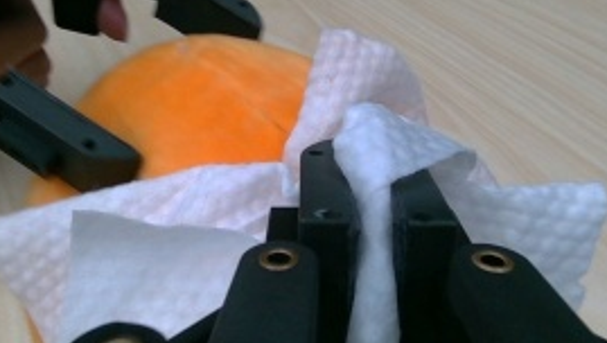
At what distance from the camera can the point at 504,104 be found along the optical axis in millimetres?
246

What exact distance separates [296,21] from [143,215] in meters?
0.244

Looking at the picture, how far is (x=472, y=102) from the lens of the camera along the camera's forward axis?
0.249m

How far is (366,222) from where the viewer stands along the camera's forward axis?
0.085 m

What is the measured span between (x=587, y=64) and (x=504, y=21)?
57 mm

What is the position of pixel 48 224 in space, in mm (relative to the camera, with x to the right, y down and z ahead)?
(-49, 10, 95)

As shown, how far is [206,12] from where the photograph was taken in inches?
6.47

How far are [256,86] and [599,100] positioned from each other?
20.5 centimetres

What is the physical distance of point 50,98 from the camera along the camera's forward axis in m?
0.101

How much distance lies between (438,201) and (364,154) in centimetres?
1.8

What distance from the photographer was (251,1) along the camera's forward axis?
33.9 centimetres

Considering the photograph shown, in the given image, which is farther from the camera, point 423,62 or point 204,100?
point 423,62

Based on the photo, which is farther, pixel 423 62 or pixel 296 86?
pixel 423 62

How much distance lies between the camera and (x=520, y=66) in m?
0.266

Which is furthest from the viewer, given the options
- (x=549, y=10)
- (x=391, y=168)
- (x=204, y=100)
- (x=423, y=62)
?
(x=549, y=10)

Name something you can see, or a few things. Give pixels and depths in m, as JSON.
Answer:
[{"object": "tissue", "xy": [145, 256], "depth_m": 0.093}, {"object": "toy", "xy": [190, 111], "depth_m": 0.111}]

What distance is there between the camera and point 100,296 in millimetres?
90

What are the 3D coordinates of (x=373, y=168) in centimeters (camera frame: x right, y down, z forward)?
(1.3, -0.1, 8.9)
